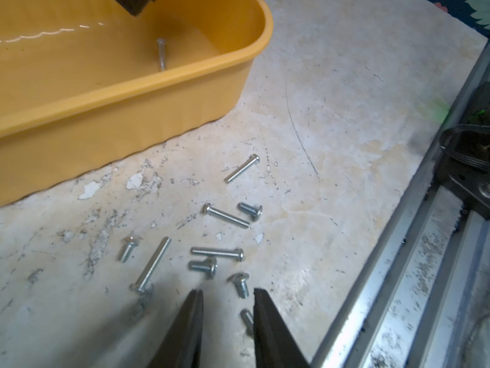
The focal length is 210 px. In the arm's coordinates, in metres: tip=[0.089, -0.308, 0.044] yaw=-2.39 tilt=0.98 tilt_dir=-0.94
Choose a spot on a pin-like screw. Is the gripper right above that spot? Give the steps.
Pin-like screw: at (208, 266)
Going straight down, the gripper lands at: (221, 299)
Error right in the picture ≈ -0.009 m
Error up in the picture ≈ 0.018 m
Picture right, in the arm's axes = (cos(yaw), sin(yaw)) = (cos(-2.39), sin(-2.39)) = (-0.731, -0.683)
Picture up, in the arm's axes = (-sin(yaw), cos(yaw)) = (0.683, -0.731)
Move = error right · picture right + error up · picture up = -0.009 · (-0.731, -0.683) + 0.018 · (0.683, -0.731) = (0.019, -0.007) m
New position = tip + move = (0.089, -0.308) + (0.019, -0.007) = (0.108, -0.315) m
Length of the move = √(0.019² + (-0.007)²) = 0.02025 m
Lined up (within 0.02 m)? 0.02025 ≥ 0.02, so no
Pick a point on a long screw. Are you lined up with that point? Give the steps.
Long screw: at (237, 254)
Going straight down, the gripper lands at: (221, 299)
Error right in the picture ≈ 0.010 m
Error up in the picture ≈ 0.025 m
Picture right, in the arm's axes = (cos(yaw), sin(yaw)) = (cos(-2.39), sin(-2.39)) = (-0.731, -0.683)
Picture up, in the arm's axes = (-sin(yaw), cos(yaw)) = (0.683, -0.731)
Move = error right · picture right + error up · picture up = 0.010 · (-0.731, -0.683) + 0.025 · (0.683, -0.731) = (0.010, -0.025) m
New position = tip + move = (0.089, -0.308) + (0.010, -0.025) = (0.099, -0.333) m
Length of the move = √(0.010² + (-0.025)²) = 0.027 m
Lined up (within 0.02 m)? 0.027 ≥ 0.02, so no
